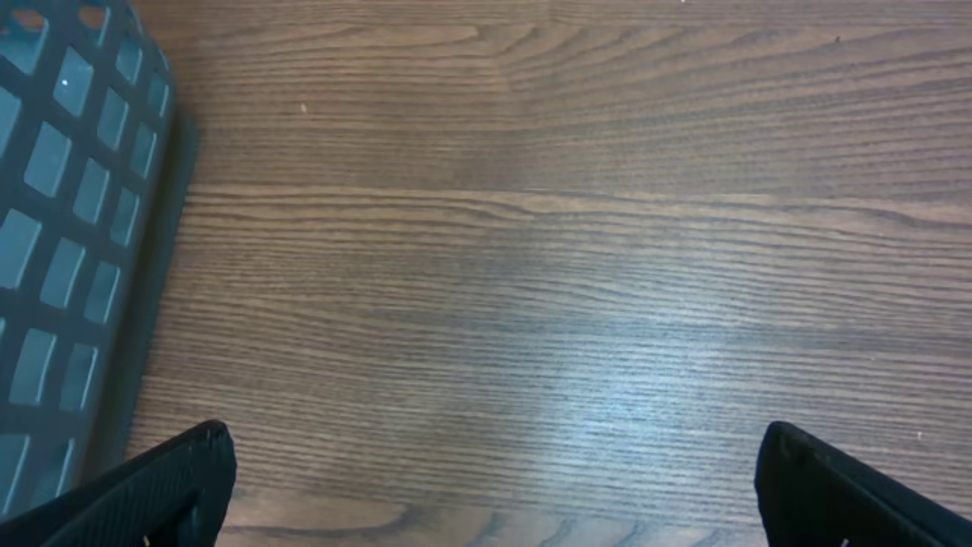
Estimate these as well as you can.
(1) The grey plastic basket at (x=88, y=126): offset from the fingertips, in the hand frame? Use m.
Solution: Left by 0.162 m, up by 0.039 m, forward by 0.134 m.
